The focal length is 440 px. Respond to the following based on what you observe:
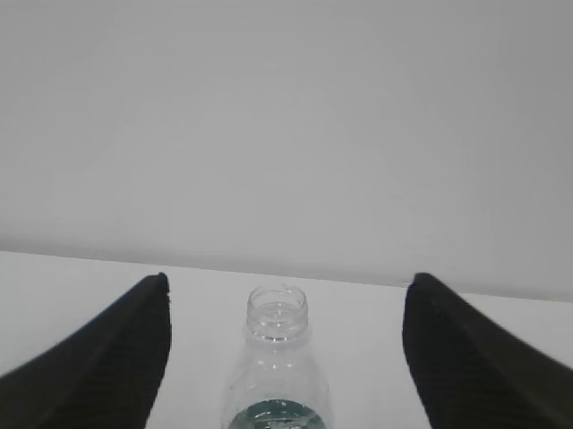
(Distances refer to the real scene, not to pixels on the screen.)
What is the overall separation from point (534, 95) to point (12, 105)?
56.4 centimetres

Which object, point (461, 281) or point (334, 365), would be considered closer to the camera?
point (334, 365)

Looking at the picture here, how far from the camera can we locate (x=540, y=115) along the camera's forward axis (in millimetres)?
441

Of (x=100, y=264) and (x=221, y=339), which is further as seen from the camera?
(x=100, y=264)

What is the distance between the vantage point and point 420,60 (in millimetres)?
434

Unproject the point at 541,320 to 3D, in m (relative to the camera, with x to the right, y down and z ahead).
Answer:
(0.264, 0.128, 0.463)

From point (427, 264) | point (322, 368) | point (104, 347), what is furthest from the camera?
point (427, 264)

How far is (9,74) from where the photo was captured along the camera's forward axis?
0.494 m

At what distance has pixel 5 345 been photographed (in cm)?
43.7

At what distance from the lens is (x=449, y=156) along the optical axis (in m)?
0.471

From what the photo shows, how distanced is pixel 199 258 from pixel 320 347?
0.218 metres

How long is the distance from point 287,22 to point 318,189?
18.2 centimetres

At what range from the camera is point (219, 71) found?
0.463 meters

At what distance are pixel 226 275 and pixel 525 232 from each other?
350 millimetres

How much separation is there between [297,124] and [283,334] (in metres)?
0.308

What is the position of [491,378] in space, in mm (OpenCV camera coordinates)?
(35, 32, 78)

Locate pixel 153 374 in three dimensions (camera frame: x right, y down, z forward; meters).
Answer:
(-0.032, 0.042, 0.106)

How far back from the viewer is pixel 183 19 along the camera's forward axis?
443mm

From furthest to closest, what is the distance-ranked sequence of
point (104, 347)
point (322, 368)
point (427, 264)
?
point (427, 264)
point (322, 368)
point (104, 347)

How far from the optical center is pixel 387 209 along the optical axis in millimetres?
507

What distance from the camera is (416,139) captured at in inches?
18.42

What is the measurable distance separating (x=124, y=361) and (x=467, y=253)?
1.601 ft
